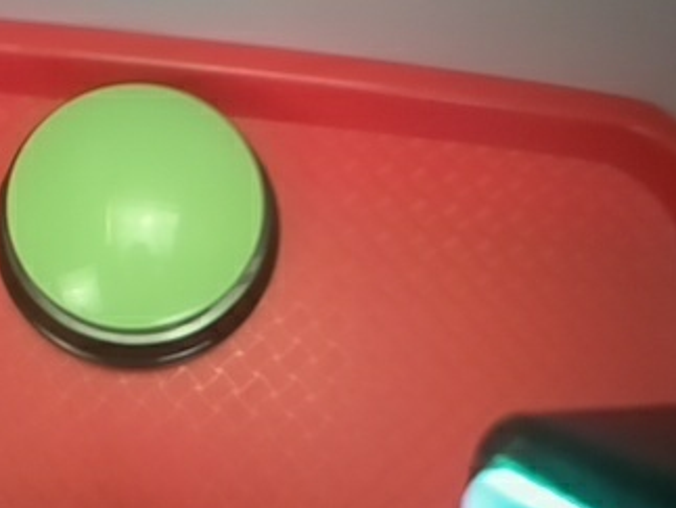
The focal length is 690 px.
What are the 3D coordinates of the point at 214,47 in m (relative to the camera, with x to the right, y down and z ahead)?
(-0.040, -0.070, 0.230)

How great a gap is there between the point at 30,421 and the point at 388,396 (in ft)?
0.379

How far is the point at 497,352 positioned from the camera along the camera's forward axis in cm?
24.4

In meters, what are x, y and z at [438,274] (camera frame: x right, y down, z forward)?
(0.034, 0.007, 0.245)

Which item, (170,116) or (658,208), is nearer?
(170,116)

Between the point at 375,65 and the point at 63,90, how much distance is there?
10.7cm

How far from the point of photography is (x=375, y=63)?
0.241 metres

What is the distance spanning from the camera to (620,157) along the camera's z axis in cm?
26.4

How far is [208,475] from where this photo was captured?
0.695 feet

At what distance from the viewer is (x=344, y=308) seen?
23.4cm

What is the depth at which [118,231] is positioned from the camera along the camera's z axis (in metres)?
0.190

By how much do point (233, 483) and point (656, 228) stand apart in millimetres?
177

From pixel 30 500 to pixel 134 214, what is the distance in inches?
3.73

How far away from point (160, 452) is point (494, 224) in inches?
5.47

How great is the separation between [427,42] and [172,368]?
0.443ft

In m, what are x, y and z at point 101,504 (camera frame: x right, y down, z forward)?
(-0.072, 0.078, 0.202)

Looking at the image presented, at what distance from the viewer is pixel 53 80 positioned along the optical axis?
0.222m

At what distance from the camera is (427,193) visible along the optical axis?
250 millimetres

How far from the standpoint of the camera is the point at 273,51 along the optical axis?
0.234 meters
